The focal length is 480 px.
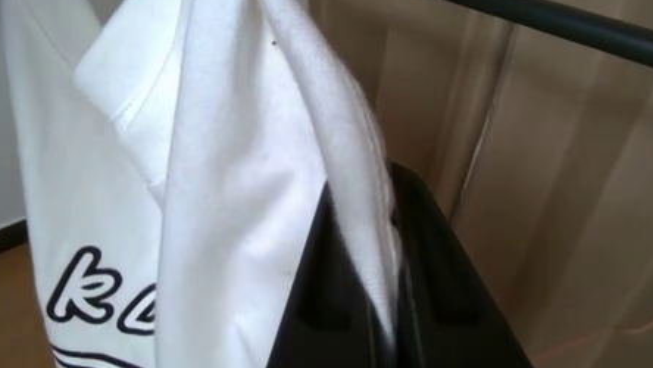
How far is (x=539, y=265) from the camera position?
2.399 feet

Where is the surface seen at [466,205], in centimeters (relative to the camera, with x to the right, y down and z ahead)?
(23.1, 3.5, 77.7)

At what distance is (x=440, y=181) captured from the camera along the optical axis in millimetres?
793

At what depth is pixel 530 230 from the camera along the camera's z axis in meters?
0.715

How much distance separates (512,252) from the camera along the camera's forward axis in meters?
0.755

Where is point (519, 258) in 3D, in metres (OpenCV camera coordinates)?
(0.311, 0.119, 0.752)

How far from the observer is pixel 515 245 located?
745mm

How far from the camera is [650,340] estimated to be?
65.7 centimetres

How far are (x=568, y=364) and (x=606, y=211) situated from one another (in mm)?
313

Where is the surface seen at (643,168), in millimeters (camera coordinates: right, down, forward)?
(383, -19, 562)

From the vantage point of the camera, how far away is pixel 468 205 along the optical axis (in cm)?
77.4

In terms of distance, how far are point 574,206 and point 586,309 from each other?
179 millimetres

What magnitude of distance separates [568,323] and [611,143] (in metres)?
0.320

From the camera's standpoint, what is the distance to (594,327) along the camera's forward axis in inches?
28.01

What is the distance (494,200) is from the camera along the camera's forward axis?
0.734 m

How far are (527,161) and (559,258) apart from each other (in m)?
0.162

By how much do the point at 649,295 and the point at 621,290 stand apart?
0.035 m
